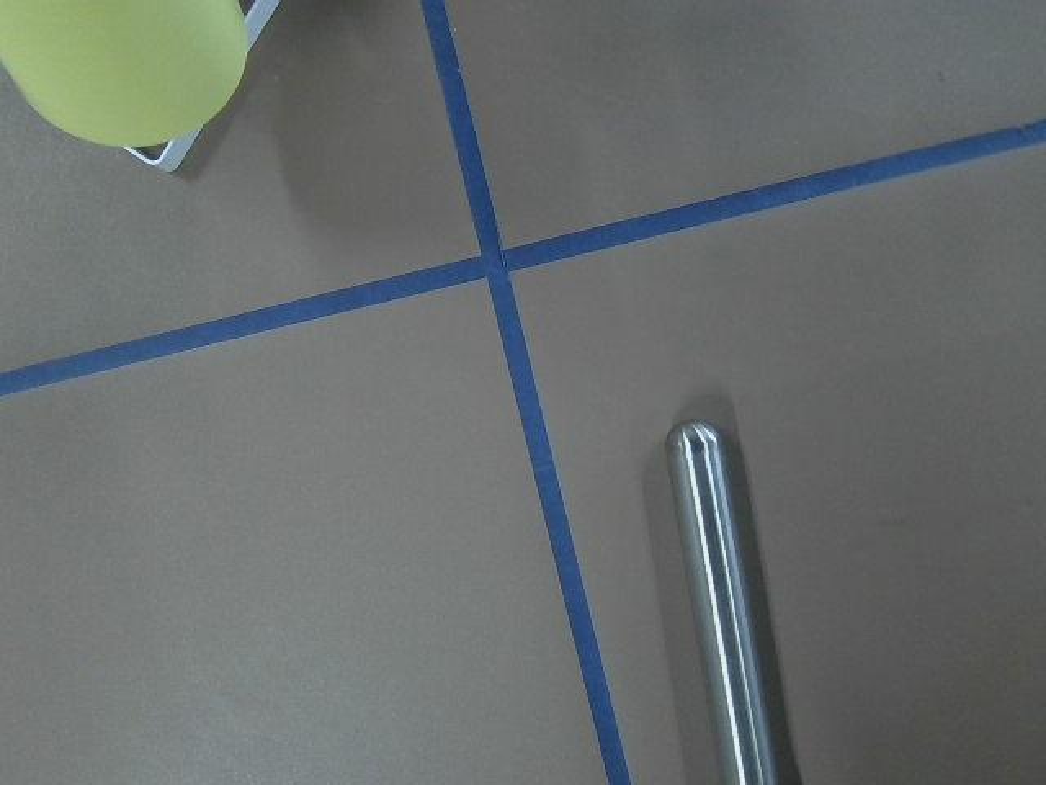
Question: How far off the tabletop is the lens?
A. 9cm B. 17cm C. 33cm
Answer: C.

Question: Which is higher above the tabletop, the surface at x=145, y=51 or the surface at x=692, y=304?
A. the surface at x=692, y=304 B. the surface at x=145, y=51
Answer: B.

